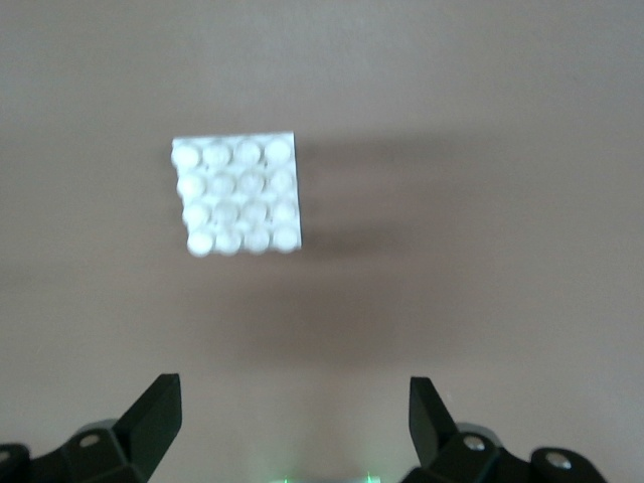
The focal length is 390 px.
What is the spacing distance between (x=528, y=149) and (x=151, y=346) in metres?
0.514

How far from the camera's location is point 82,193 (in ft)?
1.426

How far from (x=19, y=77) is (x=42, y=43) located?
44mm

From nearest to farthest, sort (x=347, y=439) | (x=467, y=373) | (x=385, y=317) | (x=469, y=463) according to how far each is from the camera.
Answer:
(x=469, y=463) < (x=385, y=317) < (x=467, y=373) < (x=347, y=439)

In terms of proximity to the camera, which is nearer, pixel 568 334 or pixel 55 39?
pixel 55 39

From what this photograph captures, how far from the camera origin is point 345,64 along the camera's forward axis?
0.386 meters

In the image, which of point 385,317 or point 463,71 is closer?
point 463,71

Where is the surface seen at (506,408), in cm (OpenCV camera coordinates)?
(25.7, 23.3, 54.4)

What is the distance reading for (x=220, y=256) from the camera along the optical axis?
0.463 meters

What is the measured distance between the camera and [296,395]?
53.8 cm

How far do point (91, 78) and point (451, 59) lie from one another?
36.3 centimetres

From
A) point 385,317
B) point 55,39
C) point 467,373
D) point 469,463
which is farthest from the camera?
point 467,373

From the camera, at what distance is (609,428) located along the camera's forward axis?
1.826ft

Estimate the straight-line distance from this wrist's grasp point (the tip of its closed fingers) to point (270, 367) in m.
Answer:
0.377

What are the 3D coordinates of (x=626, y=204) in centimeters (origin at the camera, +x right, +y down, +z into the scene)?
(34.2, -4.3, 43.6)

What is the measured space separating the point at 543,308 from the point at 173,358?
48.3 cm

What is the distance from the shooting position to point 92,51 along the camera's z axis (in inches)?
15.03

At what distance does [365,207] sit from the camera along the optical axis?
440 millimetres

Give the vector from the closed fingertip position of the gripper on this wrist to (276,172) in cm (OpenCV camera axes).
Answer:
(-4.1, -13.5, 25.4)

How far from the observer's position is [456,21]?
1.218 feet

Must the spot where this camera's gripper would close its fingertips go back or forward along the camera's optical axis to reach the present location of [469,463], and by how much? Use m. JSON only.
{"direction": "back", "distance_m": 0.067}

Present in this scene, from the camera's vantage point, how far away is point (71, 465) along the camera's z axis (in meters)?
0.097

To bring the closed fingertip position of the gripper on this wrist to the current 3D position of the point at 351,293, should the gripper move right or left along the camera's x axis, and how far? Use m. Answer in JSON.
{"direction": "right", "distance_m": 0.044}

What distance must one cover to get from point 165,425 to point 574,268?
1.597 feet

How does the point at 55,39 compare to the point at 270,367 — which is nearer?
the point at 55,39

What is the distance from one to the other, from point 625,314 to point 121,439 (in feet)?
1.901

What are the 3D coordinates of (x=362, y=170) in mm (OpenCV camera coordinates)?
(42, -79, 425)
